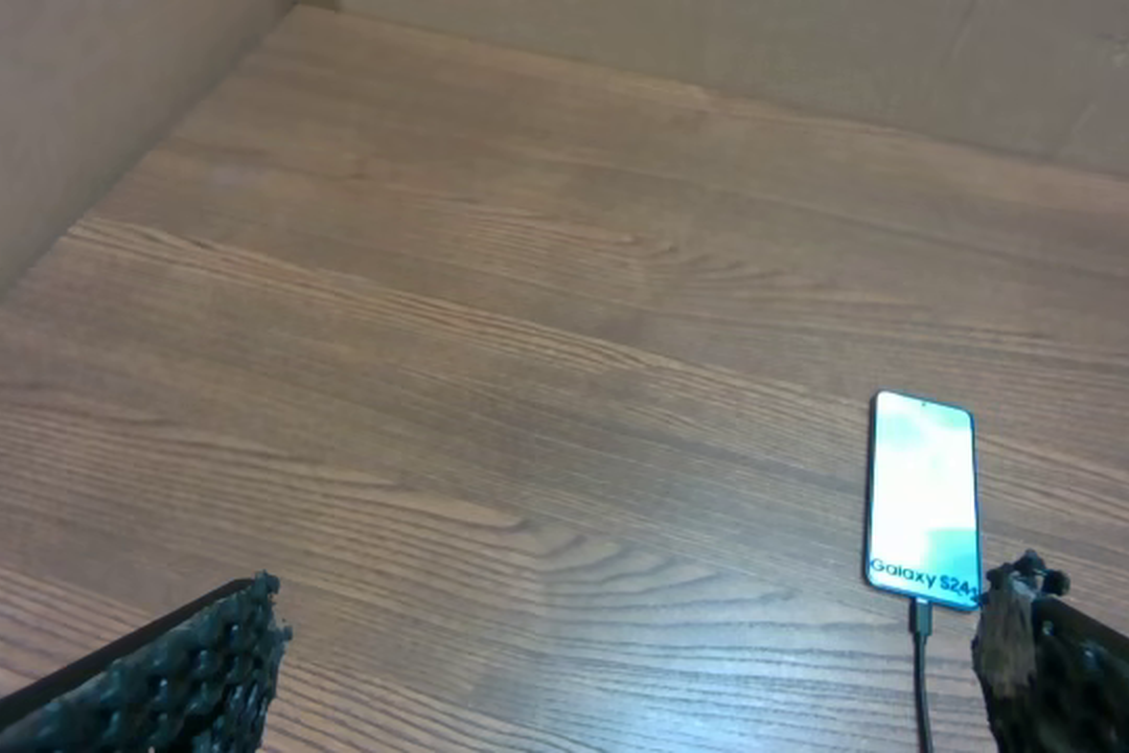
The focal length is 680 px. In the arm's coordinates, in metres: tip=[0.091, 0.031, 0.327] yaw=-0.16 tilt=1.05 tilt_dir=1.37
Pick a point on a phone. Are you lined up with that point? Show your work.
Phone: pixel (925, 563)
Where the gripper would land if lowered straight down: below the picture
Offset right in the picture ≈ 0.247 m
Offset up in the picture ≈ 0.129 m
Picture right, in the arm's axes = (cos(yaw), sin(yaw)) = (cos(-0.16), sin(-0.16)) = (0.987, -0.159)
Picture up, in the arm's axes = (-sin(yaw), cos(yaw)) = (0.159, 0.987)
Move = offset right × picture right + offset up × picture up = 0.247 × (0.987, -0.159) + 0.129 × (0.159, 0.987) = (0.264, 0.088) m
New position = tip + move = (0.091, 0.031) + (0.264, 0.088) = (0.355, 0.119) m
Distance to move = √(0.264² + 0.088²) = 0.278 m
Lined up (within 0.02 m)? 0.278 ≥ 0.02, so no
